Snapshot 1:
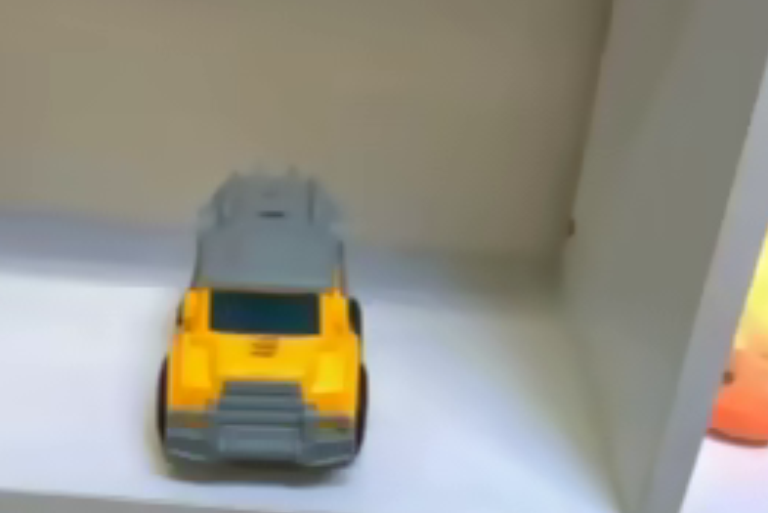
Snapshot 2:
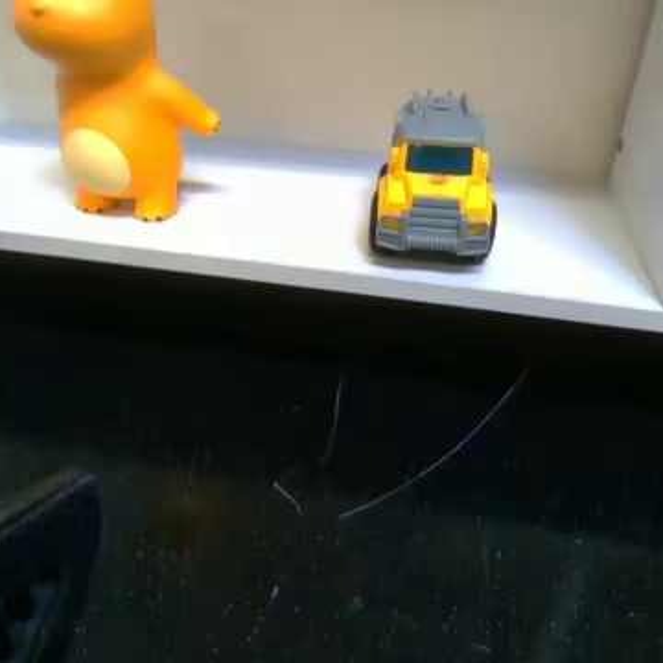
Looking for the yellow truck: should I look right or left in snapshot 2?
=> right
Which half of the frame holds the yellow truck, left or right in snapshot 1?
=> left
